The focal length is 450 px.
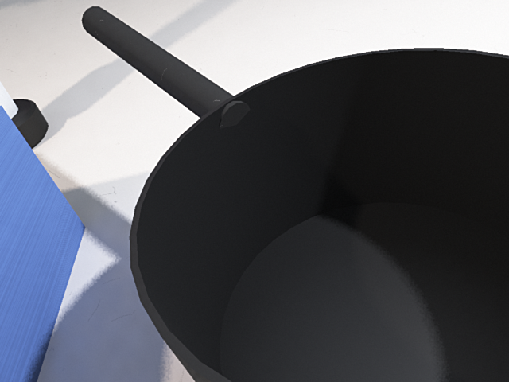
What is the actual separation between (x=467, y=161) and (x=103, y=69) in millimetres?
526

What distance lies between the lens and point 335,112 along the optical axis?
27.0cm

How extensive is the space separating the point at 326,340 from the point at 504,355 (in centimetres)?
8.7

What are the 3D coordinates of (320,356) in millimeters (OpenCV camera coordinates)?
(35, 89, 240)

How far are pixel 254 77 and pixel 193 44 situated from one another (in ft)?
0.541

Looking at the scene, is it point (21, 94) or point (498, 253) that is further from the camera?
point (21, 94)

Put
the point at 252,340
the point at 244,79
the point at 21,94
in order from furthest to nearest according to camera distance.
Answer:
1. the point at 21,94
2. the point at 244,79
3. the point at 252,340

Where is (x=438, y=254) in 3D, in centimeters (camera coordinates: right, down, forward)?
(11.2, 3.8, 27.1)

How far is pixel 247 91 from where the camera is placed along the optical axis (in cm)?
24.5

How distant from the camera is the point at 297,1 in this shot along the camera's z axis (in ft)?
2.151

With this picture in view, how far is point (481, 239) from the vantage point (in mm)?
272

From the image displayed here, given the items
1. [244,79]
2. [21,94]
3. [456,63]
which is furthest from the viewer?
[21,94]

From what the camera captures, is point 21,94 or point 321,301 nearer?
point 321,301

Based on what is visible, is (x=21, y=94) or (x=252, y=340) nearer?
(x=252, y=340)

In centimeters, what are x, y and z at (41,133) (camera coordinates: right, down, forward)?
(-24.3, -6.6, 50.9)

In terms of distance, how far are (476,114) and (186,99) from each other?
16.0 cm

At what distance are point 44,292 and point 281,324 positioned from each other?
0.534 feet

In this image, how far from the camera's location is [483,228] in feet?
0.912

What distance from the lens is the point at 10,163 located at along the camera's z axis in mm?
296

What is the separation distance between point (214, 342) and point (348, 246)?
10.6cm

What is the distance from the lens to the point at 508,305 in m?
0.237

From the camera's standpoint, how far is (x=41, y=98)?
60.7 centimetres

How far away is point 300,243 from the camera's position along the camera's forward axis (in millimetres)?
303
